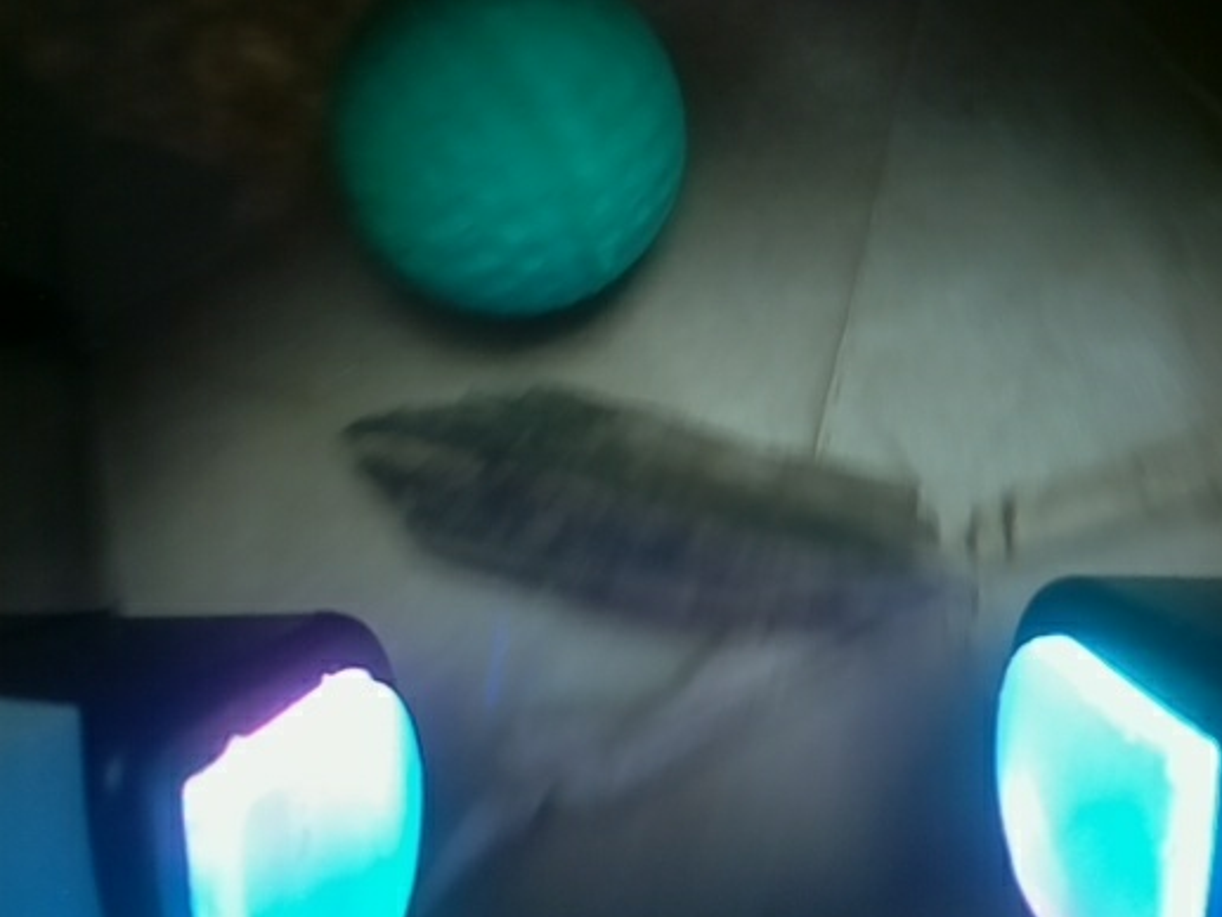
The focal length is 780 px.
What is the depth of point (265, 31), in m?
0.10
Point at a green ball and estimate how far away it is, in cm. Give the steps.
Position in the image: (511, 138)
Edge pixels: (382, 7), (636, 261)
Size in the image = √((636 − 382)² + (261 − 7)²) = 359 px
True size ≈ 3.7 cm
Depth = focal length × true size / size in the image = 780 × 3.7 / 359 = 8.0 cm
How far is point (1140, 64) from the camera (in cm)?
10.2
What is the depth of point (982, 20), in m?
0.11
